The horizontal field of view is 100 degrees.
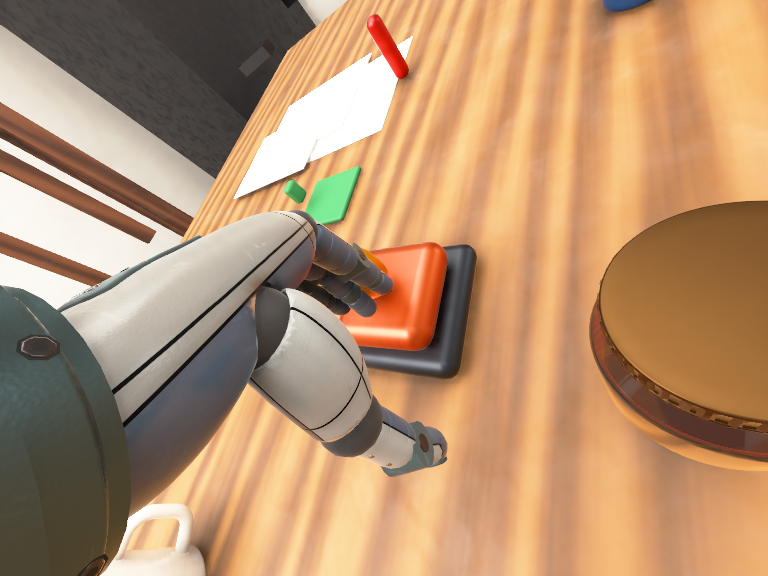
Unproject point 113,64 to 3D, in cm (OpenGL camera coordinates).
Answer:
(-118.1, 97.6, -139.6)

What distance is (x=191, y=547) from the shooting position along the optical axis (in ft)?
0.977

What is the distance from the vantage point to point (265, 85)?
5.229ft

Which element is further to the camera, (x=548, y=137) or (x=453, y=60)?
(x=453, y=60)

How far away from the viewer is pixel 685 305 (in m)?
0.102

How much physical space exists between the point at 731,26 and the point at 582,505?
0.337 meters

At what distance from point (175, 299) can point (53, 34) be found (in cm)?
212.2

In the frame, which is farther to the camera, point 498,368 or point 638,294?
point 498,368

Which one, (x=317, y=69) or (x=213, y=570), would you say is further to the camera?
(x=317, y=69)

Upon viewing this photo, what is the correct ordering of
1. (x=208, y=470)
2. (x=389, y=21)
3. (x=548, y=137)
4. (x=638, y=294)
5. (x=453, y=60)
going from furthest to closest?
(x=389, y=21) → (x=453, y=60) → (x=208, y=470) → (x=548, y=137) → (x=638, y=294)

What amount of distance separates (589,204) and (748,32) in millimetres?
154

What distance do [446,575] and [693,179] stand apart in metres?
0.279

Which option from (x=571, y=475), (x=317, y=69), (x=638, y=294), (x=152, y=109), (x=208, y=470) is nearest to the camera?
(x=638, y=294)

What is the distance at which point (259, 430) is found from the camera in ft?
1.073

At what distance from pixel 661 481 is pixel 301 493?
0.241m

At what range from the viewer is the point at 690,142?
209mm

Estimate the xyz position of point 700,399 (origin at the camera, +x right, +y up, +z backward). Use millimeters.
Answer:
(90, -32, -91)

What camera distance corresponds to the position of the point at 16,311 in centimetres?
4.2

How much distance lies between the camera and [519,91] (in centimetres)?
32.6

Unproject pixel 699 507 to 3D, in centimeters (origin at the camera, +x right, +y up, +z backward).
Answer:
(13.8, -9.6, -14.0)

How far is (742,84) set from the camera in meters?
0.206

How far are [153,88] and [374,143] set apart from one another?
1617mm

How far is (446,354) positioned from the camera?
220mm
